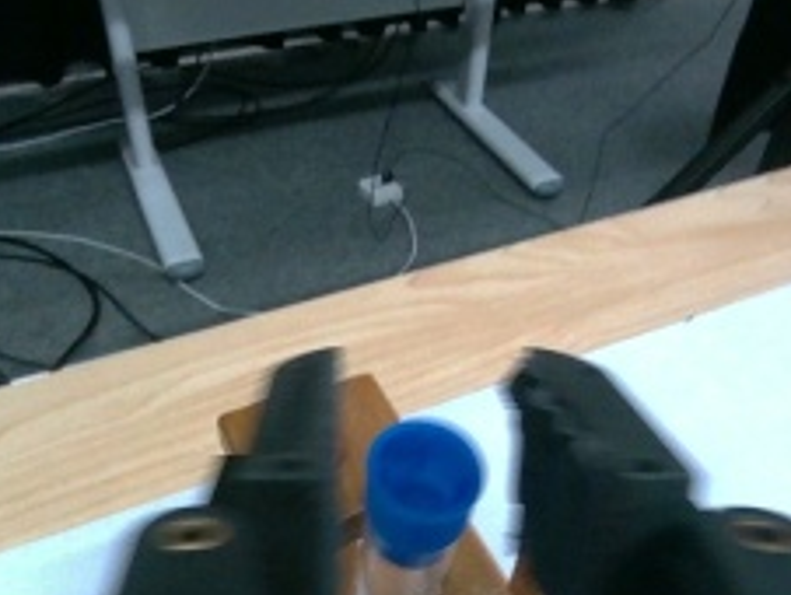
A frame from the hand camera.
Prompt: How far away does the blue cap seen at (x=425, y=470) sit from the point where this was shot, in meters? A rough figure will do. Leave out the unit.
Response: 0.09

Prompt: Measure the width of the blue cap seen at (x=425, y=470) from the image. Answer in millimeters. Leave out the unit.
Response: 13

